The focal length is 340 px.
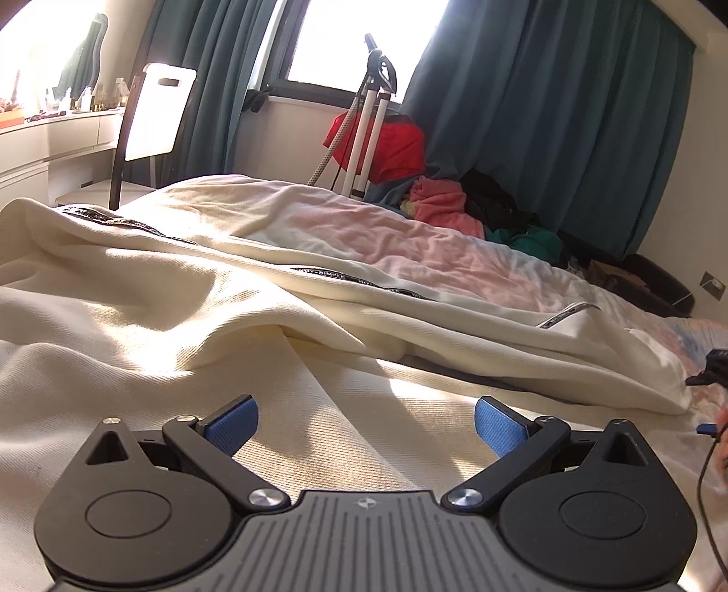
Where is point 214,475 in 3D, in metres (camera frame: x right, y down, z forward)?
(-0.035, 0.036, 0.067)

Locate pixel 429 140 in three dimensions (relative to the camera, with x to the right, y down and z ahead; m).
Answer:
(0.291, -0.806, 1.379)

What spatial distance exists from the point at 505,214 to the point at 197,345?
52.70 inches

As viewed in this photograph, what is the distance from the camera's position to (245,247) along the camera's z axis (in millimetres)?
323

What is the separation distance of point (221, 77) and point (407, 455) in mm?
1762

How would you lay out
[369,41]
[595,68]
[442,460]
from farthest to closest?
[595,68], [369,41], [442,460]

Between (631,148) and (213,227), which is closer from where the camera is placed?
(213,227)

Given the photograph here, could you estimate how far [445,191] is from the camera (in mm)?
1345

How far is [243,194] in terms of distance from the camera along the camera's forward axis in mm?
454

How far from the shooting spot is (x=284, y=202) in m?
0.47

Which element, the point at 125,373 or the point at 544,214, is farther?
the point at 544,214

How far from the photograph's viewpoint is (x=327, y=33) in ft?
4.21

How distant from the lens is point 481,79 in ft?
4.06

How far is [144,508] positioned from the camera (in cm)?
4.8

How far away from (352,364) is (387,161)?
3.852ft

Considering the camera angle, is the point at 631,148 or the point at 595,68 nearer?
the point at 595,68

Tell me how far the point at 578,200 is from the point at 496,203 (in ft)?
2.23

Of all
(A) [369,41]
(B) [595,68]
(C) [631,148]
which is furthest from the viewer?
(C) [631,148]

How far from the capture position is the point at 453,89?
1.26 metres

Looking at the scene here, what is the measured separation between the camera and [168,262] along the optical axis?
0.21m

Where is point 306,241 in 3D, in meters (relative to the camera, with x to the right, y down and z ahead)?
(-0.076, -0.097, 0.423)

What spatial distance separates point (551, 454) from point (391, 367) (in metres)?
0.17

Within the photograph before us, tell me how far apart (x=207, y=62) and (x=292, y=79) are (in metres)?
0.47
